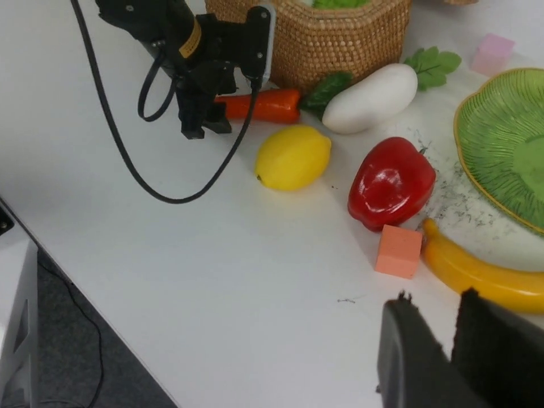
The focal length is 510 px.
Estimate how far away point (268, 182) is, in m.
0.562
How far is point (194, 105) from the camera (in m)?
0.552
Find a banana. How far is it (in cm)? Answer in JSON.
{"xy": [531, 292], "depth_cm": 45.4}
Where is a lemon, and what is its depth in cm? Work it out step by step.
Pixel: (294, 153)
Edges: (257, 152), (328, 162)
Apparent span = sqrt((328 - 257)**2 + (162 - 152)**2) = 72 px
Actual span ~ 7.8 cm
Depth = focal length * actual span / apparent span = 510 * 7.8 / 72 = 55.2 cm
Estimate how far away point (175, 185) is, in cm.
60.2
